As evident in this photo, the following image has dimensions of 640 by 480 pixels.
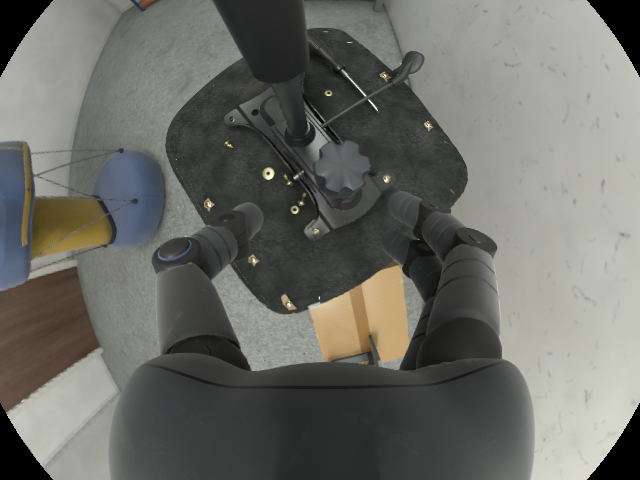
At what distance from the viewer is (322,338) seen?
77.4 centimetres

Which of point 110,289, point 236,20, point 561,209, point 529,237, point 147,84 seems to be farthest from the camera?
point 110,289

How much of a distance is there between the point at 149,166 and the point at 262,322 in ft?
3.25

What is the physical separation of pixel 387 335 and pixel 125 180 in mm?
1399

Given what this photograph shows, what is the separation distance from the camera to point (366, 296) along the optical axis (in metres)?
0.75

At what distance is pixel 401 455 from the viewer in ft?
0.05

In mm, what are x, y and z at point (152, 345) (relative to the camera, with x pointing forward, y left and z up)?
(1053, 1158, -730)

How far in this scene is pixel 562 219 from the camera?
0.792 ft

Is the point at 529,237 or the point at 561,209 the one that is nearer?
the point at 561,209

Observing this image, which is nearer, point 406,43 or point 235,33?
point 235,33

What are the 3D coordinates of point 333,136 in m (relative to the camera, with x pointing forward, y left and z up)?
(0.339, -0.023, 0.176)

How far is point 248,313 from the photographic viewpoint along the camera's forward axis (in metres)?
1.00

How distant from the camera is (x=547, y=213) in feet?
0.93

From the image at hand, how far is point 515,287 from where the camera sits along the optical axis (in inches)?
15.59

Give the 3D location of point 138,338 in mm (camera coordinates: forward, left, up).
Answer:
(1052, 1307, -709)

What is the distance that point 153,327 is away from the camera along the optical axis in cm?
103.3

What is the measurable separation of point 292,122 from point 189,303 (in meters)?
0.24

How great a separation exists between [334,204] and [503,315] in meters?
0.58

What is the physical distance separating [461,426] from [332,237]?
351mm

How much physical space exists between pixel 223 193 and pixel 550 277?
2.342 ft

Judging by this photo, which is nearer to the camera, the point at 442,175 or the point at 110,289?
the point at 442,175

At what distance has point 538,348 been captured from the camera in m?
0.28

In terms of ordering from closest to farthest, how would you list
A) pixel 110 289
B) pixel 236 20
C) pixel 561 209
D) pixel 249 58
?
1. pixel 236 20
2. pixel 249 58
3. pixel 561 209
4. pixel 110 289
